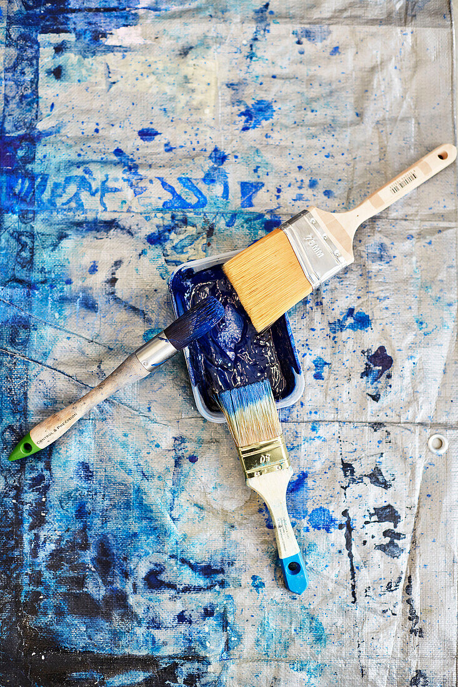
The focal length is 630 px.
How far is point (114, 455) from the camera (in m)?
0.677
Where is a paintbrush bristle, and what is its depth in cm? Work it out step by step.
Pixel: (268, 278)
Edge pixels: (265, 328), (271, 232)
Span in the image = √((271 - 265)² + (328 - 232)²) = 96 px
Physical span ≈ 9.6 cm
Depth = focal length · physical span / span in the image = 630 · 9.6 / 96 = 63.0 cm
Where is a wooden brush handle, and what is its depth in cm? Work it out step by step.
Pixel: (282, 526)
Edge pixels: (268, 473), (300, 593)
Span in the image = √((300 - 268)² + (593 - 473)²) = 124 px
Physical span ≈ 12.6 cm
Depth = focal length · physical span / span in the image = 630 · 12.6 / 124 = 64.0 cm
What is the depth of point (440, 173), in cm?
70.4
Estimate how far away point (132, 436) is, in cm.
67.9
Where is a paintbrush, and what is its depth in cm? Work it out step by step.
Pixel: (313, 247)
Edge pixels: (239, 298), (453, 145)
Span in the image = √((453 - 239)² + (298 - 145)²) = 263 px
Physical span ≈ 26.5 cm
Depth = focal length · physical span / span in the image = 630 · 26.5 / 263 = 63.5 cm
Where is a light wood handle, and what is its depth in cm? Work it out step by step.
Pixel: (87, 403)
Edge pixels: (34, 441), (140, 363)
Span in the image = √((140 - 34)² + (441 - 363)²) = 132 px
Physical span ≈ 13.2 cm
Depth = focal length · physical span / span in the image = 630 · 13.2 / 132 = 63.0 cm
